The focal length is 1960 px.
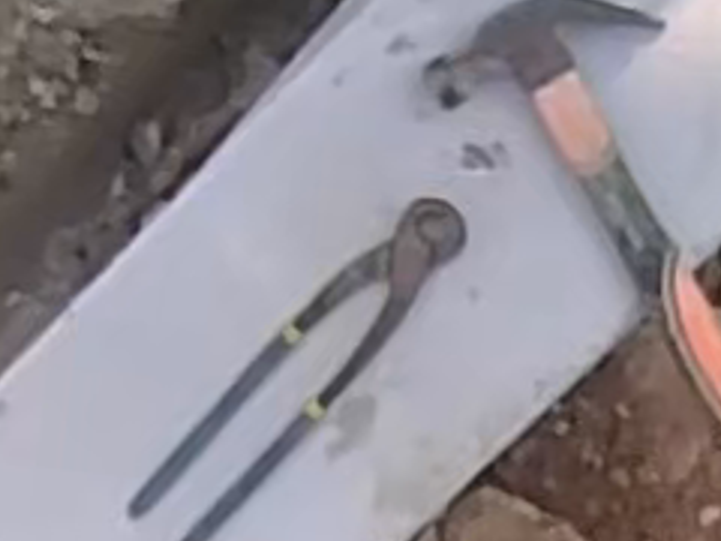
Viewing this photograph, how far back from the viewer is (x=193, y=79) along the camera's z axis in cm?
123.8

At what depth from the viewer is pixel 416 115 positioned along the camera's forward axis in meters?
0.94

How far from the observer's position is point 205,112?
4.105 ft

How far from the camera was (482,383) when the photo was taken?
95.1 centimetres

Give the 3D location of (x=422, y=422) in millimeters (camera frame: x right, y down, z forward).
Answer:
(30, 73, 955)

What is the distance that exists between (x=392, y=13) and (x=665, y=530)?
16.86 inches

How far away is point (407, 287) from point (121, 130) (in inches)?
13.57

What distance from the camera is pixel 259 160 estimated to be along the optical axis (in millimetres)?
981

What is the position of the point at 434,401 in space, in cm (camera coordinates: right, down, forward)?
(3.5, 6.3, 95.2)

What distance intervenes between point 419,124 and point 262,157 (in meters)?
0.09

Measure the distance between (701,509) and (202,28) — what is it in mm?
427

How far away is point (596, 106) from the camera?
911 mm

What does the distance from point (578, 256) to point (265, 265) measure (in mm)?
157

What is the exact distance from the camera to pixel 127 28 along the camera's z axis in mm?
1148

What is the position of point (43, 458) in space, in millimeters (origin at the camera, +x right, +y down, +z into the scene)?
(-161, 95, 1004)

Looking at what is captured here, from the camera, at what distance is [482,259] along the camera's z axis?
938 mm

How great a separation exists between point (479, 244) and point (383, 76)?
9.4cm

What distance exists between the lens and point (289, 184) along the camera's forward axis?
38.14 inches
